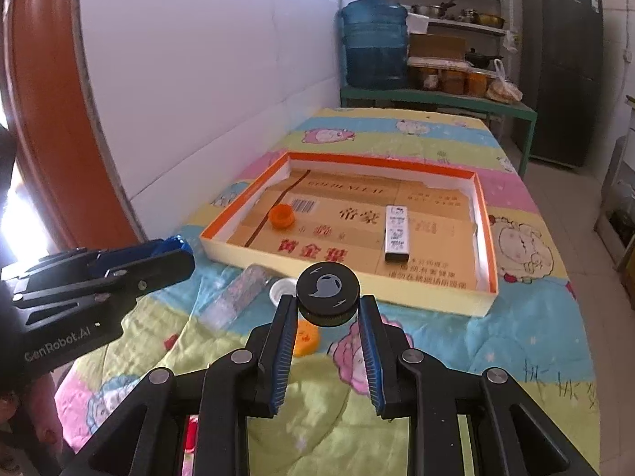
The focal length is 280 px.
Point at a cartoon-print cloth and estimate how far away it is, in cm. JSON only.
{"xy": [326, 452], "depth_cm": 14.2}
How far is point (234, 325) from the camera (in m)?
0.231
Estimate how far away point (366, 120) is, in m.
0.673
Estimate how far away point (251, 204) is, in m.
0.367
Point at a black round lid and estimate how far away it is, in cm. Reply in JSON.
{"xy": [328, 289], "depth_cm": 12.2}
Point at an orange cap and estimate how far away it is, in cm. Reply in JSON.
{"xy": [280, 216], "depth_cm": 33.0}
